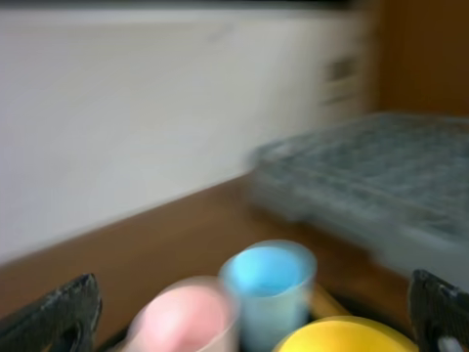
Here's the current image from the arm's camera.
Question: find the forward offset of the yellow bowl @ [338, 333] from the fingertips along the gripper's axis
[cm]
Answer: Around 11.8 cm

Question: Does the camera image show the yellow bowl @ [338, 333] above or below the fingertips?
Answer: Below

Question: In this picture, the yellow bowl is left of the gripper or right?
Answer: Right

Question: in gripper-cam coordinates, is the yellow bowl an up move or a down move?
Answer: Down

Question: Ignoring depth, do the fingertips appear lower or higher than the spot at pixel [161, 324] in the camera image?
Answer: Higher

